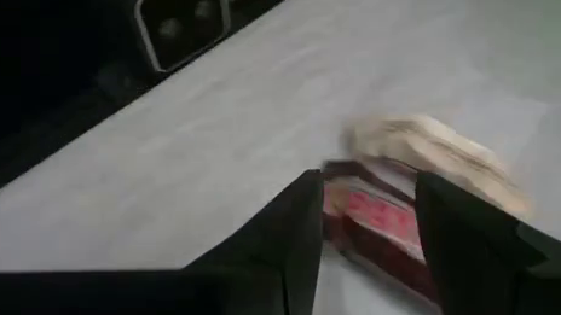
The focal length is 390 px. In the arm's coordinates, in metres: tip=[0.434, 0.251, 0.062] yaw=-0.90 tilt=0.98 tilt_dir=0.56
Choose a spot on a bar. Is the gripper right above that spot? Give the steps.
Bar: pixel (369, 227)
Spot straight below the gripper: (344, 233)
Offset right in the picture ≈ 0.008 m
Offset up in the picture ≈ 0.002 m
Picture right, in the arm's axes = (cos(yaw), sin(yaw)) = (cos(-0.90), sin(-0.90)) = (0.622, -0.783)
Picture up, in the arm's axes = (-sin(yaw), cos(yaw)) = (0.783, 0.622)
Move = offset right × picture right + offset up × picture up = 0.008 × (0.622, -0.783) + 0.002 × (0.783, 0.622) = (0.007, -0.005) m
New position = tip + move = (0.434, 0.251) + (0.007, -0.005) = (0.441, 0.246) m
Distance to move = √(0.007² + (-0.005)²) = 0.009 m
Lined up (within 0.02 m)? 0.009 < 0.02, so yes
